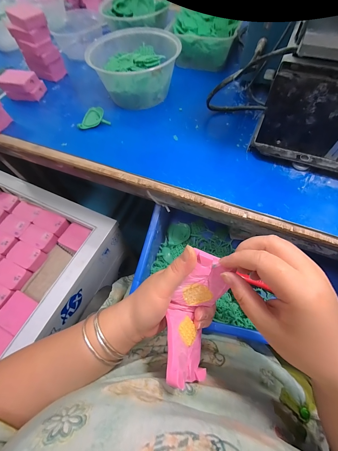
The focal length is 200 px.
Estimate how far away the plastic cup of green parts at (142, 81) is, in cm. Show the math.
Edge pixels: (84, 54), (179, 54)
True size: about 18.5 cm
Size in pixels = 179 - 84 = 95 px
Depth = focal length * true size / size in pixels = 200 * 18.5 / 95 = 38.9 cm
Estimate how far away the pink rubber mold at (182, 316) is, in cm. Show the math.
Edge pixels: (208, 253), (174, 387)
True size: about 14.3 cm
Size in pixels = sqrt((208 - 174)^2 + (387 - 253)^2) = 138 px
Depth = focal length * true size / size in pixels = 200 * 14.3 / 138 = 20.7 cm
